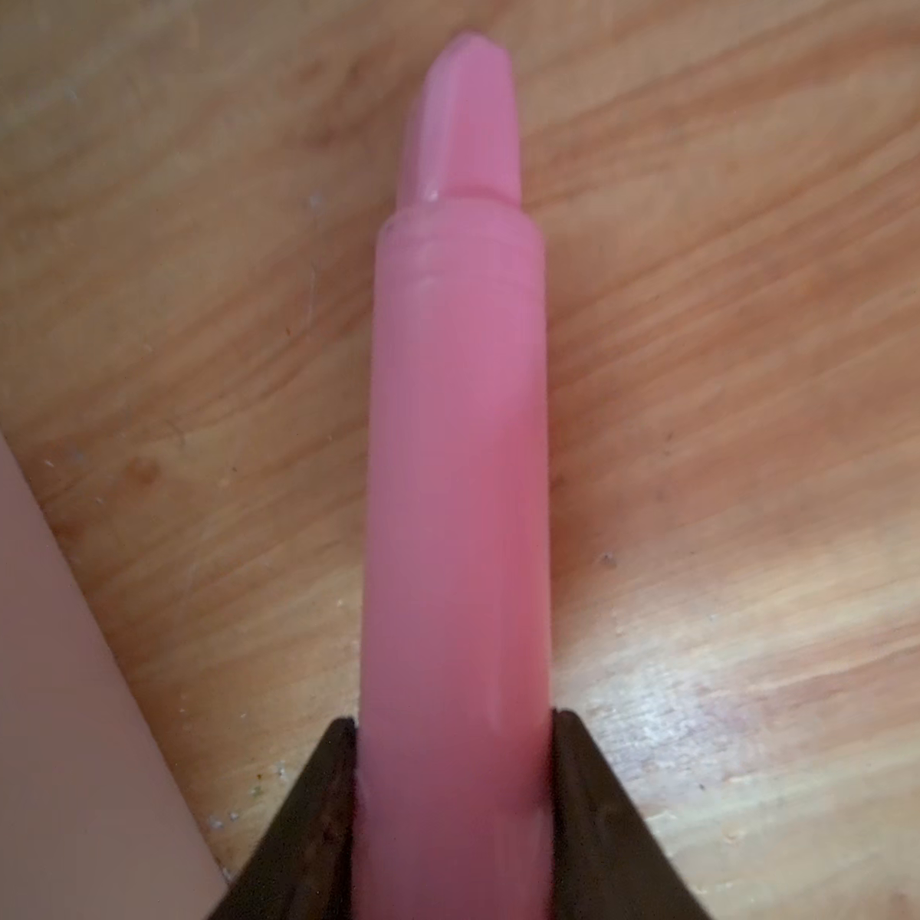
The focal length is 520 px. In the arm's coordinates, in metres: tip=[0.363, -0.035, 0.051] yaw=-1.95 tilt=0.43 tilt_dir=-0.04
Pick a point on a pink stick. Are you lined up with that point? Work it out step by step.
Pink stick: pixel (451, 854)
Where the gripper would land: (461, 743)
Error right in the image ≈ 0.002 m
Error up in the image ≈ -0.001 m
Image right, in the arm's axes = (cos(yaw), sin(yaw)) = (cos(-1.95), sin(-1.95)) = (-0.370, -0.929)
Image up, in the arm's axes = (-sin(yaw), cos(yaw)) = (0.929, -0.370)
Move = error right × image right + error up × image up = 0.002 × (-0.370, -0.929) + (-0.001) × (0.929, -0.370) = (-0.002, -0.001) m
Target = tip + move = (0.363, -0.035) + (-0.002, -0.001) = (0.361, -0.036) m
Length of the move = √((-0.002)² + (-0.001)²) = 0.002 m
Lined up (within 0.02 m)? 0.002 < 0.02, so yes
